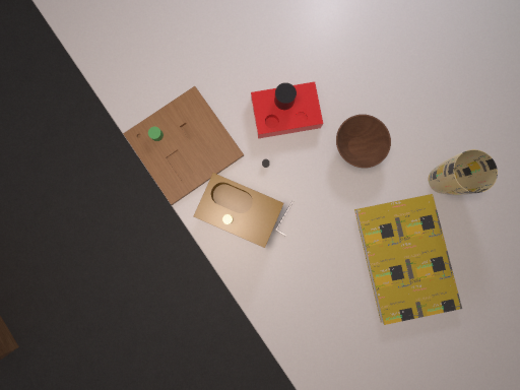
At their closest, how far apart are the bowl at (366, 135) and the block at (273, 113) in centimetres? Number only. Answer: 3.6
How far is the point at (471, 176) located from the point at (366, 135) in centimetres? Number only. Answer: 22.8
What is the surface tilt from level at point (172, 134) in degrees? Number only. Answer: 0
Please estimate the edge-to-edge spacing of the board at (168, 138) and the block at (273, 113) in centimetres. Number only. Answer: 4.8
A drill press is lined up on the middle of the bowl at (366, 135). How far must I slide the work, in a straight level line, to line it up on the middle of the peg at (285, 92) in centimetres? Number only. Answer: 18.9
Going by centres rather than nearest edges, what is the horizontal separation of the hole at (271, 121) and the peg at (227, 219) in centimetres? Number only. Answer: 22.9
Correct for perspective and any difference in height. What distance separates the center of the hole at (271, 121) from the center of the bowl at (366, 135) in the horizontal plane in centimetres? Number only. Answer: 19.7
